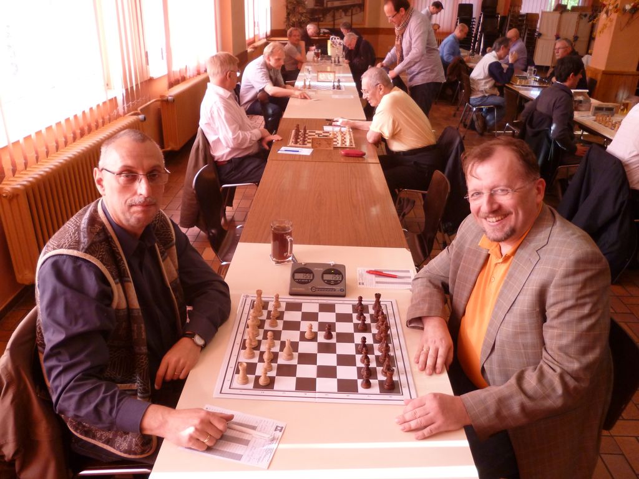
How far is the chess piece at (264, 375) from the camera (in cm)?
140.5
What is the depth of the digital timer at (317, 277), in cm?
182.0
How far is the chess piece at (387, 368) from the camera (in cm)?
141.0
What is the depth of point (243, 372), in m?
1.343
